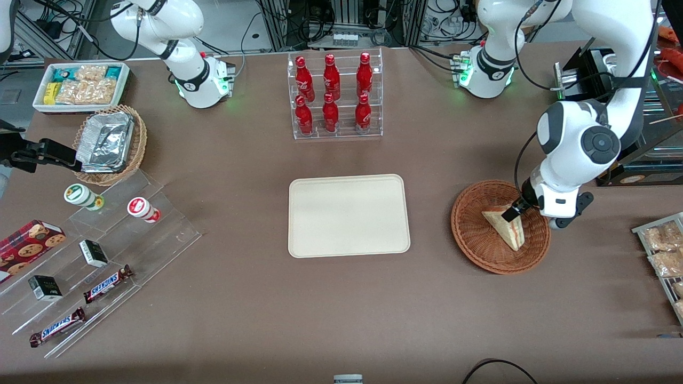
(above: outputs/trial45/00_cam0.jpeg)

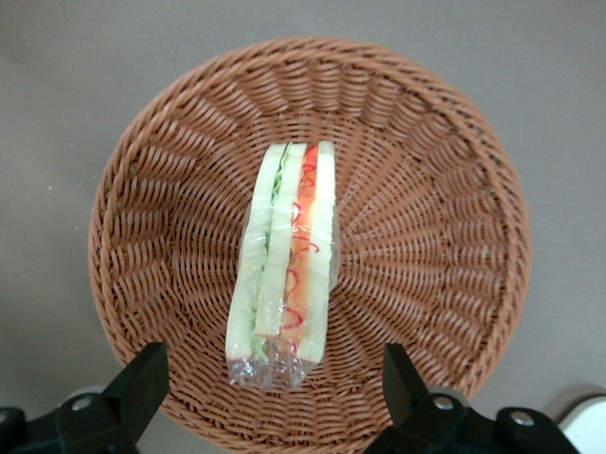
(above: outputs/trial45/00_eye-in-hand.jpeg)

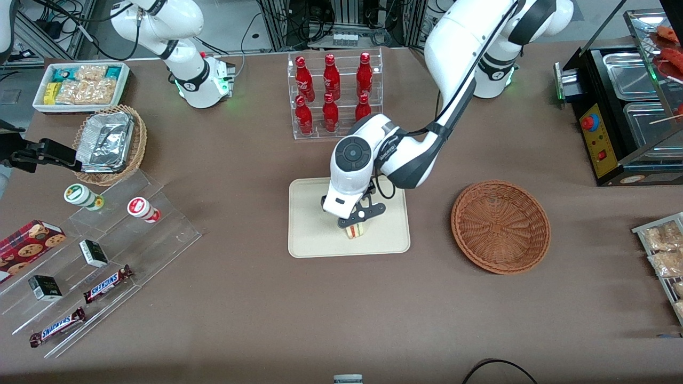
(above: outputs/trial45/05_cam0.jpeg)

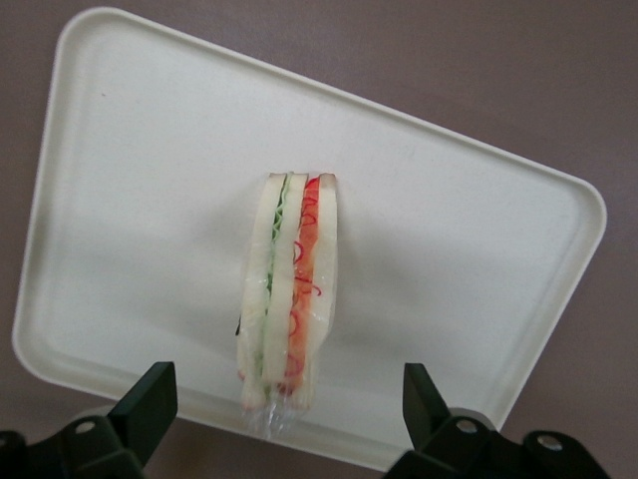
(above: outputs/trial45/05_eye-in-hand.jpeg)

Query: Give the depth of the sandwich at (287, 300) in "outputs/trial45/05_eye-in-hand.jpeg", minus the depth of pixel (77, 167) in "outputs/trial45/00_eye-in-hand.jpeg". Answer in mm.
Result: -82mm.
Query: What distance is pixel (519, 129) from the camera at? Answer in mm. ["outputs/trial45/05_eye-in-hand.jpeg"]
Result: 261mm.
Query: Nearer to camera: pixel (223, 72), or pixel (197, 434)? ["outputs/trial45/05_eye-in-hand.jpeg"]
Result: Pixel (223, 72).
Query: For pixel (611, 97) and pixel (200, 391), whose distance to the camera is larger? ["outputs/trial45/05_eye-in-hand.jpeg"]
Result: Pixel (200, 391).
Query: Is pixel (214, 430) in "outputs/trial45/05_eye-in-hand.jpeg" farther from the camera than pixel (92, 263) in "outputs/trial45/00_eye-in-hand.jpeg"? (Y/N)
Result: Y.
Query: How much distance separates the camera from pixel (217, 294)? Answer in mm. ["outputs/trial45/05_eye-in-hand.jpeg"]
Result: 287mm.
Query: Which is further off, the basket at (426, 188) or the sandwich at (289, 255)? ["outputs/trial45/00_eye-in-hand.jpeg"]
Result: The basket.
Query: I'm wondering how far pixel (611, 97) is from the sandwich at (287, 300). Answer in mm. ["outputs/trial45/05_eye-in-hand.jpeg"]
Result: 252mm.
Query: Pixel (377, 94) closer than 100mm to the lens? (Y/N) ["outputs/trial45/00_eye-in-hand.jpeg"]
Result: N.
